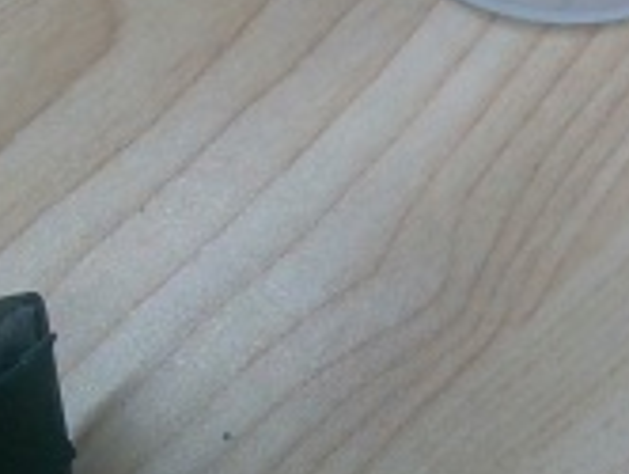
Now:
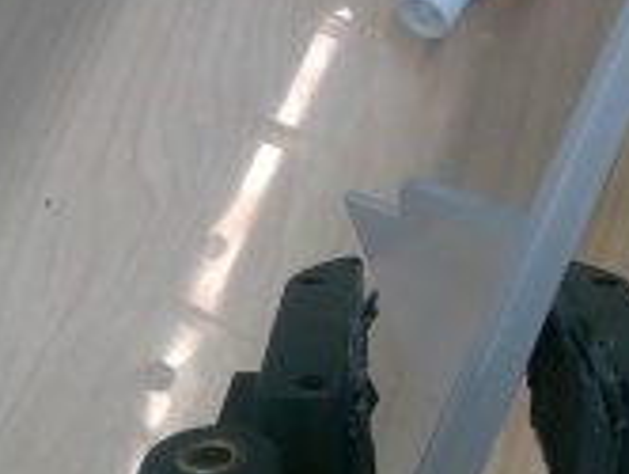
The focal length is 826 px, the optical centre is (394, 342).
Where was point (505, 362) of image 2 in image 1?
moved
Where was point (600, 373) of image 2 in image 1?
on the gripper
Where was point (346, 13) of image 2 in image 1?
out of view
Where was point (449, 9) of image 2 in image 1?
out of view
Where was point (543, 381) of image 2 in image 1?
on the gripper
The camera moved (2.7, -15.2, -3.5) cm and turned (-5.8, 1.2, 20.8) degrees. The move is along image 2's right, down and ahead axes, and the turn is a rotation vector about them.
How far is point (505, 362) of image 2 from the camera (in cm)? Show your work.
Same point in image 1: it moved, so can't triangulate
Depth ≈ 7.8 cm
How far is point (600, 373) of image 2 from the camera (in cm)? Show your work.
Same point in image 1: it moves with the camera, so can't triangulate
Depth ≈ 8.3 cm
